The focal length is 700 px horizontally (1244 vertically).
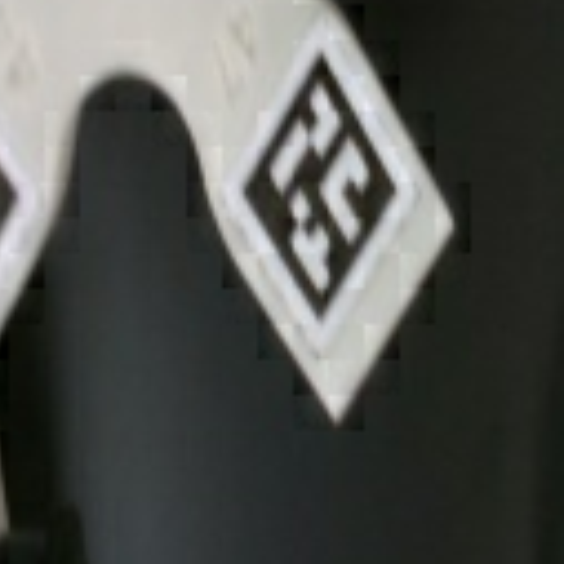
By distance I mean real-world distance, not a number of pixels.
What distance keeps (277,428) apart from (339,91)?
70 millimetres

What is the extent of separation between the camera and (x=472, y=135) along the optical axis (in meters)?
0.160

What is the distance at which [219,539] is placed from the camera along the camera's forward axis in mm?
181

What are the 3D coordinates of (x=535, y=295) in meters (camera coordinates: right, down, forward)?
(0.062, 0.002, 0.168)

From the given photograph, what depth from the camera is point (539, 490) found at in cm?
17.8

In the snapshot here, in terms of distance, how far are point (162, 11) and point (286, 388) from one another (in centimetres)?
7.3

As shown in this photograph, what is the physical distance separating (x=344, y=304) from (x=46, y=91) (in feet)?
0.177

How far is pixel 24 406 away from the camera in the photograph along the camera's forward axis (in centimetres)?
17.3

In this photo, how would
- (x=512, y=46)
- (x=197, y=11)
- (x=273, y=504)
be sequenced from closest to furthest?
(x=197, y=11)
(x=512, y=46)
(x=273, y=504)

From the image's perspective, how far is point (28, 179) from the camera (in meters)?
0.121

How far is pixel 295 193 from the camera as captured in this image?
121mm

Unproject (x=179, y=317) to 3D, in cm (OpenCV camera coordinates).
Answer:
(-2.4, 0.5, 16.9)

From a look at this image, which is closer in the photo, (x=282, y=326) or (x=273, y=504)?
(x=282, y=326)

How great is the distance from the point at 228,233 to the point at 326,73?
0.91 inches

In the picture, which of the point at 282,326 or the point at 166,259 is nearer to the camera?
the point at 282,326

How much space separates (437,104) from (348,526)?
65 mm

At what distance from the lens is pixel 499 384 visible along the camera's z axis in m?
0.172

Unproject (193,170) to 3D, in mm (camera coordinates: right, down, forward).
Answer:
(-20, -14, 162)

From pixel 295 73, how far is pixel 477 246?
2.66 inches

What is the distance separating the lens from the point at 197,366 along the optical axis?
6.75 inches

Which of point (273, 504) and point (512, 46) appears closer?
point (512, 46)

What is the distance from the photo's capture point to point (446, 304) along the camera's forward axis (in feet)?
0.551

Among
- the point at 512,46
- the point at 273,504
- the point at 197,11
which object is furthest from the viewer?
the point at 273,504
